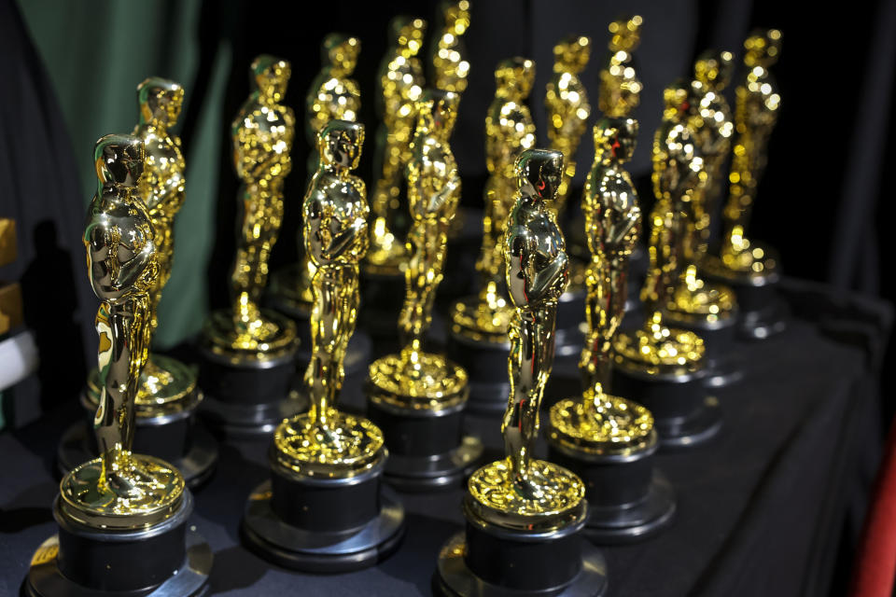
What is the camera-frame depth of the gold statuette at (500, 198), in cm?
186.1
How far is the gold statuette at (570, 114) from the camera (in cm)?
190.6
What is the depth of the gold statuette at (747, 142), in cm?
209.5
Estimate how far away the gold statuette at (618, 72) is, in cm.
193.4
